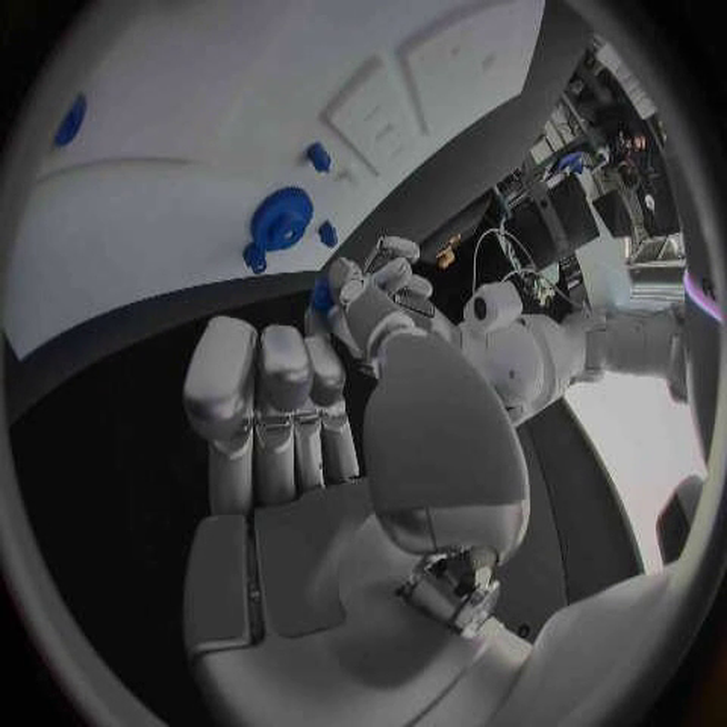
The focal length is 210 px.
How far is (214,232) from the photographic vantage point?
130 mm

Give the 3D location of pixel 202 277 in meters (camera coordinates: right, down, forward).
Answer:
(-0.153, -0.068, 0.161)

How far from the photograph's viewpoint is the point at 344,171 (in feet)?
0.55

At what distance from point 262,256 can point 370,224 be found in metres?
0.20

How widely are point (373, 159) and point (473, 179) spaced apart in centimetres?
33.4

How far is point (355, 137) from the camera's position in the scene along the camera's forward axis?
0.417ft

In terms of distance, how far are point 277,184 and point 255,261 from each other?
0.220 feet

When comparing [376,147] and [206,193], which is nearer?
[206,193]

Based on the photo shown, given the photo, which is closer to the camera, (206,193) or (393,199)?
(206,193)

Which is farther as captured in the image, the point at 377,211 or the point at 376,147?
the point at 377,211

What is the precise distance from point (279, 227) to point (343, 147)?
0.257ft

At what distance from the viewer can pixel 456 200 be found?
16.21 inches

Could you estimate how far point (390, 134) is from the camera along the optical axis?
14.1 cm

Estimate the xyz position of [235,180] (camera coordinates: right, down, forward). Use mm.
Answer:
(-85, -102, 106)

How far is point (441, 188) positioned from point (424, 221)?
0.417 feet

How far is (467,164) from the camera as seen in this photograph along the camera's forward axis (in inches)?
10.53

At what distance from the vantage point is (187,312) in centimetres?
18.6

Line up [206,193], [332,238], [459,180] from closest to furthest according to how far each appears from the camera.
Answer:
[206,193] < [332,238] < [459,180]

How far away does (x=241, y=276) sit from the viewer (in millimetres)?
208

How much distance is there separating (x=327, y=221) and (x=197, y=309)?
0.18 metres

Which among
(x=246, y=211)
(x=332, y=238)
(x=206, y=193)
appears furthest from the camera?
(x=332, y=238)

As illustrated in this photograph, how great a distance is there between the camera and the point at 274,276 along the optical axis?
0.27m

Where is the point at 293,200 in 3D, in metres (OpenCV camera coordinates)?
(-0.053, -0.108, 0.145)
